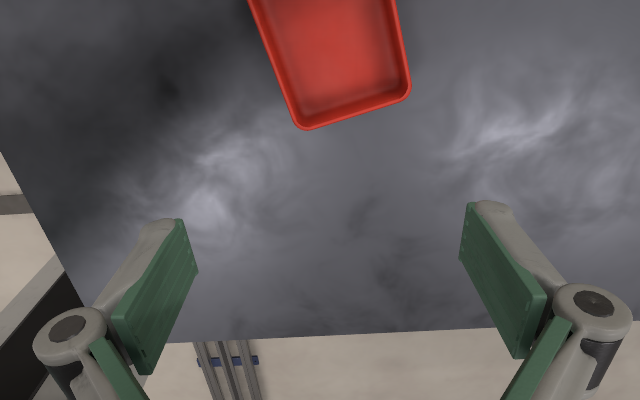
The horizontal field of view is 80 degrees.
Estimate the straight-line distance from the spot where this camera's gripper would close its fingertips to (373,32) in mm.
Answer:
166

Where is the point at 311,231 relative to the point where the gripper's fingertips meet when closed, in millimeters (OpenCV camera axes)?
(-9, 14, 193)

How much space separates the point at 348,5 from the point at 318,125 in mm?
76

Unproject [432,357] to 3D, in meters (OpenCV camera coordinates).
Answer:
(0.551, 0.771, 1.854)

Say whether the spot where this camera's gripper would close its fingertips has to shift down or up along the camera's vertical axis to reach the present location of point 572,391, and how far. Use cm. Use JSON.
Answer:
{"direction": "down", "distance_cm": 2.6}

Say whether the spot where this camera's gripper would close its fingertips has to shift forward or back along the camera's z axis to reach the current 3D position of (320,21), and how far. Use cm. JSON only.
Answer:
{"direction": "forward", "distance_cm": 10.5}

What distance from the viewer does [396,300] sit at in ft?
1.220

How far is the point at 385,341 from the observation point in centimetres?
179.1

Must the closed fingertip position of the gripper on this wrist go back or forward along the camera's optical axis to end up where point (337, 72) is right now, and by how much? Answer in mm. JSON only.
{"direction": "forward", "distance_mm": 121}

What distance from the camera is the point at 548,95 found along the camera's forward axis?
10.57 inches

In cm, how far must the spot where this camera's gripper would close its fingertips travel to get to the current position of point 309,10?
16.7

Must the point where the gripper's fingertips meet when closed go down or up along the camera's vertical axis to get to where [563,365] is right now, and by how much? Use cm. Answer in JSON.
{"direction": "down", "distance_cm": 1.9}

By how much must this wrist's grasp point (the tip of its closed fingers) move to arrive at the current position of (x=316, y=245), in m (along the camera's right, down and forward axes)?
(-0.005, 0.027, 0.201)

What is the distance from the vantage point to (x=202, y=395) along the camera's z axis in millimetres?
2006

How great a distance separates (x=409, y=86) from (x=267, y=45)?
9.1 centimetres

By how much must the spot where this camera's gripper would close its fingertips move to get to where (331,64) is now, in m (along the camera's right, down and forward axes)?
(0.006, -0.104, 0.118)

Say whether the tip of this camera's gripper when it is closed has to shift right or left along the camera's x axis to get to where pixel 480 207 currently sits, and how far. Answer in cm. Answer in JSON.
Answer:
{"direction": "right", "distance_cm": 5.0}

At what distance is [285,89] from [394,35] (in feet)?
0.246

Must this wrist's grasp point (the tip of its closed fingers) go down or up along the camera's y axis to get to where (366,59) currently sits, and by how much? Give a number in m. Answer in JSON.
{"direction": "up", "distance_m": 0.107}

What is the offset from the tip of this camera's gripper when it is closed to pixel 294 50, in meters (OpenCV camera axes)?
(-0.019, -0.112, 0.113)
